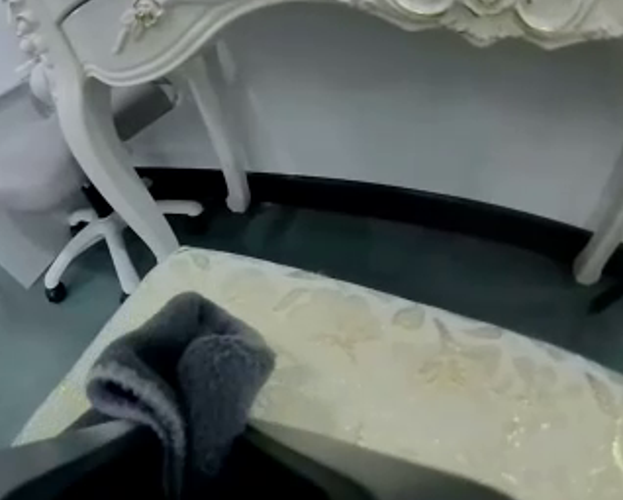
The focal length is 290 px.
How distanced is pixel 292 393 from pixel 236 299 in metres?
0.060

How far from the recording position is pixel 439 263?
744mm

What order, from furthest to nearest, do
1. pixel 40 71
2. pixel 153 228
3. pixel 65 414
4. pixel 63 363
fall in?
pixel 63 363 > pixel 153 228 > pixel 40 71 > pixel 65 414

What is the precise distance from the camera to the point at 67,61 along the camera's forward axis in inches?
9.73

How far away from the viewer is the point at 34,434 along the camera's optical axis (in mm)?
94

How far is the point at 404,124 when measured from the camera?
65.6cm

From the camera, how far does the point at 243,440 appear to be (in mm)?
80

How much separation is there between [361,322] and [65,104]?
1.418 feet

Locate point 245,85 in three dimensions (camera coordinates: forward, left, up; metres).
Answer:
(0.668, 0.135, 0.402)

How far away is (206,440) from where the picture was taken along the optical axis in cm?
7.7

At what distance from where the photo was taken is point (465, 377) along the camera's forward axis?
0.130 metres

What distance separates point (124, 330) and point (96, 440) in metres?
0.102

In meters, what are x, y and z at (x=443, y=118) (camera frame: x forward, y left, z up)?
(0.623, -0.287, 0.268)

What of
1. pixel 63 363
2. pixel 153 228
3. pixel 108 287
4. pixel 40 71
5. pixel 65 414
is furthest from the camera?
pixel 108 287

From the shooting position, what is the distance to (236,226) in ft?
2.781

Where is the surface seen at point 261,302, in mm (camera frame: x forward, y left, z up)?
(155, 26, -28)

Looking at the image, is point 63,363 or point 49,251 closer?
point 63,363

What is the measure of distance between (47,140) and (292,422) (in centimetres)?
66.2

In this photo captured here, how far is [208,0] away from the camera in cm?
18.7

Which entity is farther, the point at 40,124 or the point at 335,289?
the point at 40,124

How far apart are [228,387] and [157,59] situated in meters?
0.282

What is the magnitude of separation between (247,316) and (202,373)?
6.6 centimetres

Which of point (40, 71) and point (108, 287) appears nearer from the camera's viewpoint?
point (40, 71)
